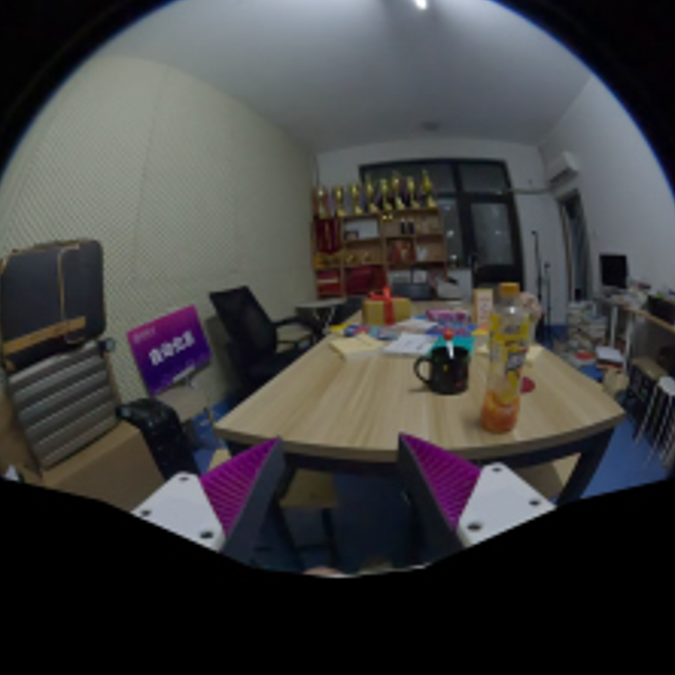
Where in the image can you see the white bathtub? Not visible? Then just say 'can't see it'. can't see it
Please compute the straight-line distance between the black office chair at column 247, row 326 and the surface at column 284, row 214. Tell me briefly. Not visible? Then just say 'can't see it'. My estimate is 168 cm.
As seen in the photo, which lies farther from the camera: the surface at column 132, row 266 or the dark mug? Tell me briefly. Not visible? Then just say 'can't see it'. I'd go with the surface at column 132, row 266.
